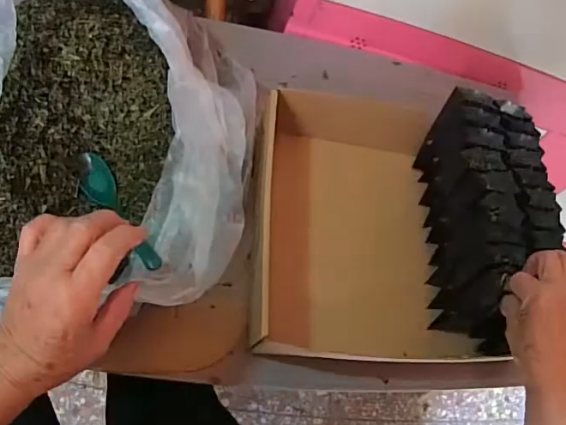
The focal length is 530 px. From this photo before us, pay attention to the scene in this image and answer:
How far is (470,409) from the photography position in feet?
3.696

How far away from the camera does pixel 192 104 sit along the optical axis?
0.475 meters

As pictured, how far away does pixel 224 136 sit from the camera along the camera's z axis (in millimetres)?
484

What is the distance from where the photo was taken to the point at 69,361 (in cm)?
31.9

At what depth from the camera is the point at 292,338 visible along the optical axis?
535mm

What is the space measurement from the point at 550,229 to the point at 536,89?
0.403 metres

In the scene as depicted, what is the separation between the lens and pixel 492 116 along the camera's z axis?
55.6cm

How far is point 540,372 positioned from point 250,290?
0.951 ft

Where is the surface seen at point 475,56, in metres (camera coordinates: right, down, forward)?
(0.305, -0.248, 0.774)

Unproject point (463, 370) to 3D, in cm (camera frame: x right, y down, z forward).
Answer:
(19.7, 17.7, 53.9)

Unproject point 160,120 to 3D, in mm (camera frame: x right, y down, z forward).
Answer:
(-117, -86, 487)

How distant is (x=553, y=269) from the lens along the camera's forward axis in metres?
0.428

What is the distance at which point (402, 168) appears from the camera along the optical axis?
2.079 feet

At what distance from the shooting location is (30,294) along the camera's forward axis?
31.1 centimetres
